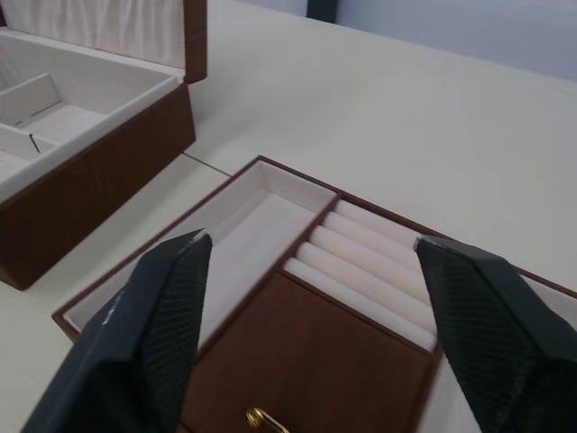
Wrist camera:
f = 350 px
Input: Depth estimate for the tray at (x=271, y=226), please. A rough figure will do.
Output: 23 centimetres
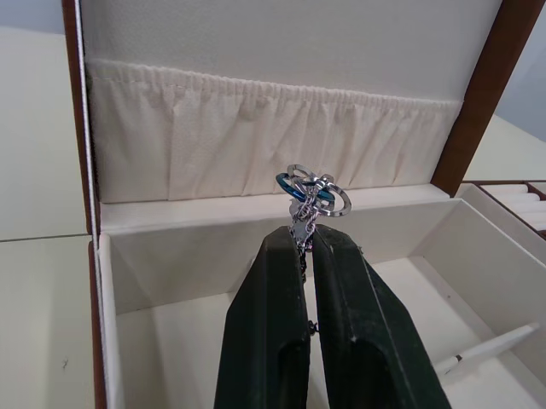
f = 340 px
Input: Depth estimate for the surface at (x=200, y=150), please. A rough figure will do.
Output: 16 centimetres
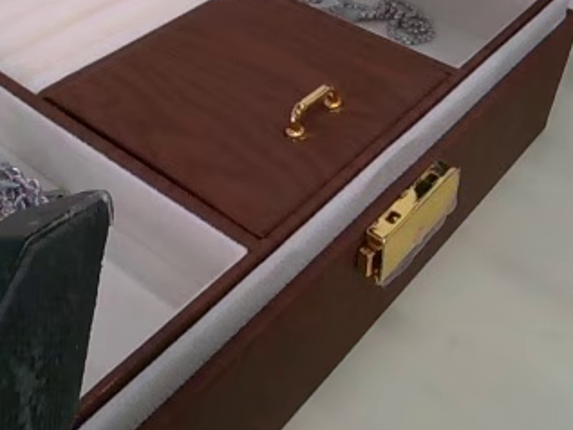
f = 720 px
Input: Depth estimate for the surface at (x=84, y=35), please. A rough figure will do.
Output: 21 centimetres
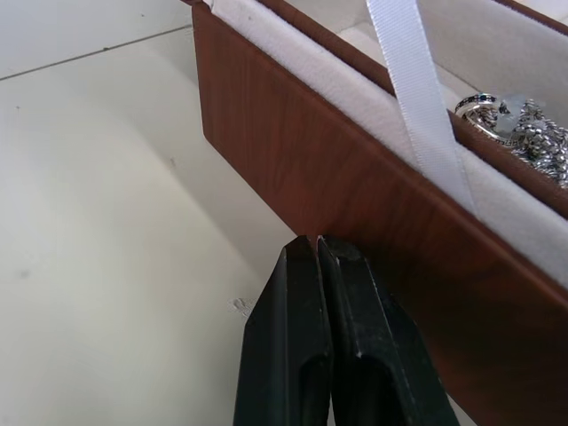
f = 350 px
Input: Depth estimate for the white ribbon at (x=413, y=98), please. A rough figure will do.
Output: 7 centimetres
